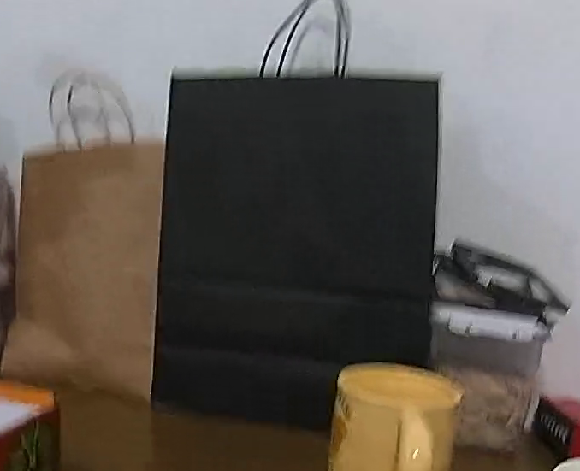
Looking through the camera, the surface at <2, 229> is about 70 centimetres away.
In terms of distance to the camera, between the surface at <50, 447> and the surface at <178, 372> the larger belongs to the surface at <178, 372>.
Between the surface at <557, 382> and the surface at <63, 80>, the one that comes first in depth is the surface at <557, 382>.
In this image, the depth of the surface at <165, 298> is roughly 60 centimetres.
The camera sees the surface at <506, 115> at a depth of 64 centimetres.
